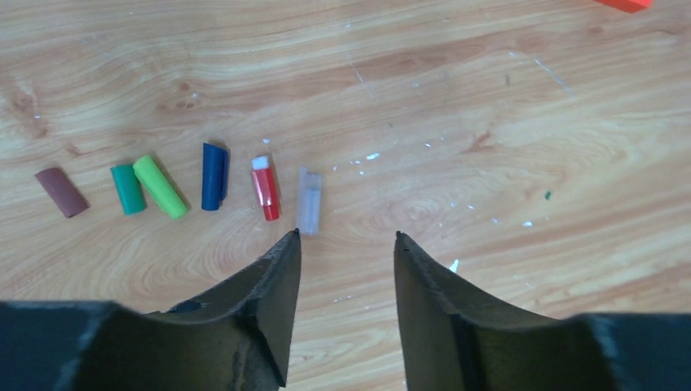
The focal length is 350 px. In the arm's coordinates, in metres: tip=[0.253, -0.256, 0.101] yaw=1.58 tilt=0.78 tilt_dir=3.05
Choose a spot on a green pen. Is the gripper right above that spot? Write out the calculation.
Green pen: at (150, 175)
Spot straight below the gripper: (334, 209)
Offset right in the picture: about -0.112 m
Offset up in the picture: about 0.022 m
Picture right, in the arm's axes = (cos(yaw), sin(yaw)) = (cos(1.58), sin(1.58)) = (-0.009, 1.000)
Picture up, in the arm's axes = (-sin(yaw), cos(yaw)) = (-1.000, -0.009)
Move = offset right * picture right + offset up * picture up = -0.112 * (-0.009, 1.000) + 0.022 * (-1.000, -0.009) = (-0.021, -0.112) m
Goal = tip + move = (0.253, -0.256) + (-0.021, -0.112) = (0.232, -0.368) m
Distance to move = sqrt((-0.021)^2 + (-0.112)^2) = 0.114 m
Lined up (within 0.02 m)? 0.114 >= 0.02, so no
